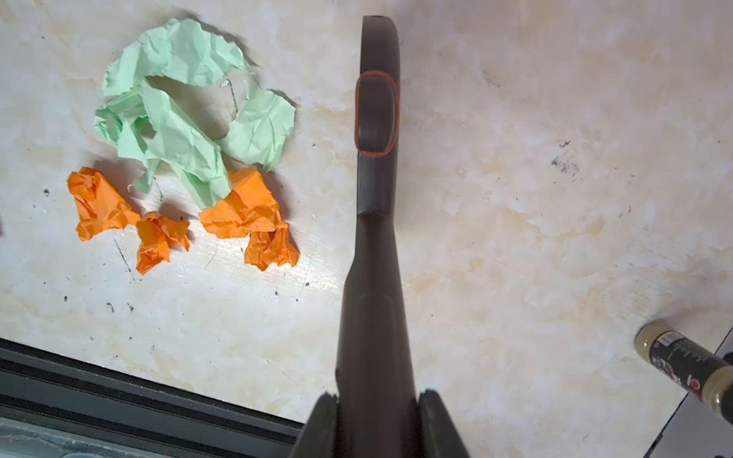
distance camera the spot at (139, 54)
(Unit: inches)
about 9.2 in
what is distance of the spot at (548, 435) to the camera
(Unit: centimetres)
about 38.5 cm
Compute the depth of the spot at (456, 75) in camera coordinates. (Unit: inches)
about 10.4 in
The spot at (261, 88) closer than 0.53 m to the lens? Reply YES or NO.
YES
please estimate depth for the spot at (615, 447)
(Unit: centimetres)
about 40.1 cm
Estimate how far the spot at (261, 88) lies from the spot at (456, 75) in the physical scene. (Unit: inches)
about 5.6 in
